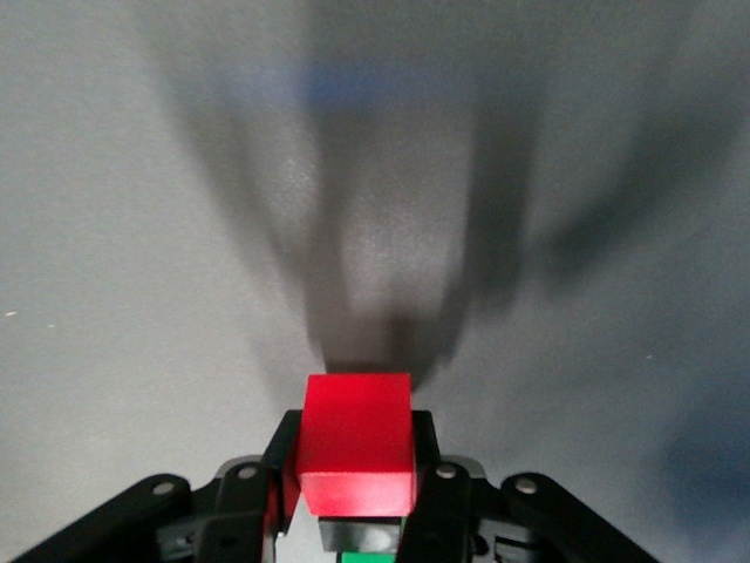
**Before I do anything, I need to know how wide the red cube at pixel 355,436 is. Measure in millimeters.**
35 millimeters

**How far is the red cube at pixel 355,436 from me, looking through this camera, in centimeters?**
13.7 centimeters

